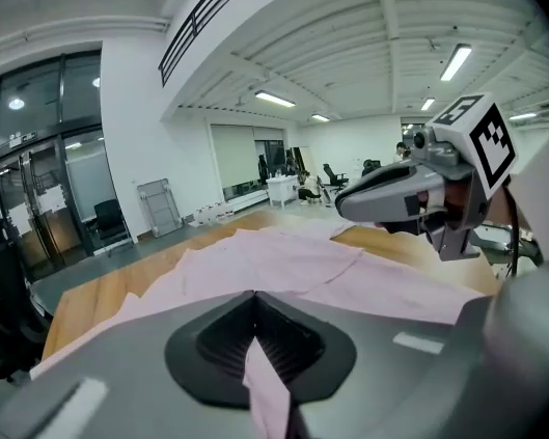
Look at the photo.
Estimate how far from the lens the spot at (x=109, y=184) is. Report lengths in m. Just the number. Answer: 2.05
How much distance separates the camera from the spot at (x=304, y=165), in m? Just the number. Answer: 6.19
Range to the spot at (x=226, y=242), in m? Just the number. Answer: 0.55
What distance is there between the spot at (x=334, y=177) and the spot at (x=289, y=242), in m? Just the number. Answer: 5.40
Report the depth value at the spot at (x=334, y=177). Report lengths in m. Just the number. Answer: 5.26
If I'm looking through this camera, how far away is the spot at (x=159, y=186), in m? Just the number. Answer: 2.60
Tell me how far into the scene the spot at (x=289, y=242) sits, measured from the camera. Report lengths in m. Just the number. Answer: 0.50
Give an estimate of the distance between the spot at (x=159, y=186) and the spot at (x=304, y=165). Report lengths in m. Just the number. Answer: 5.27
